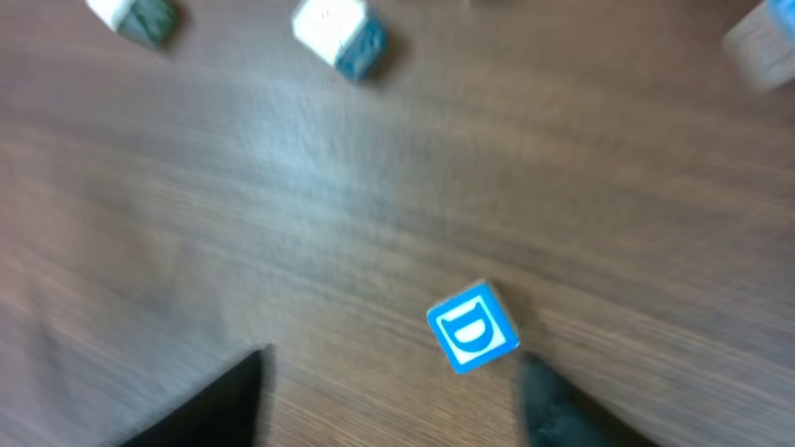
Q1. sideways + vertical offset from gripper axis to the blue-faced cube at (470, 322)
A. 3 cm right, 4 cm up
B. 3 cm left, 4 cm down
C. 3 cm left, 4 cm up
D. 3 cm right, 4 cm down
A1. D

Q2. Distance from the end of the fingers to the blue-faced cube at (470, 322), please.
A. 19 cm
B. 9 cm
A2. B

